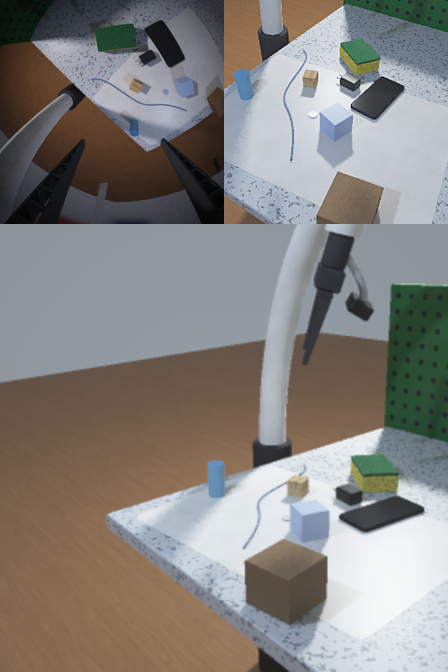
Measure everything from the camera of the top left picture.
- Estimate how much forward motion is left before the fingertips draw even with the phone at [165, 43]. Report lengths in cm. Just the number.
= 18.6
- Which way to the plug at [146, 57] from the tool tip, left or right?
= right
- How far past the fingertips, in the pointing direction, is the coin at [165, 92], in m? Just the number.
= 0.234
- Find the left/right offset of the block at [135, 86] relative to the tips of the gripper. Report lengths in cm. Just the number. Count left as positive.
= -5.2
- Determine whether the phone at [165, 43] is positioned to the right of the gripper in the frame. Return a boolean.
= true
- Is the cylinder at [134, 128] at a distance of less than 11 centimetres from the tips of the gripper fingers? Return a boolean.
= false
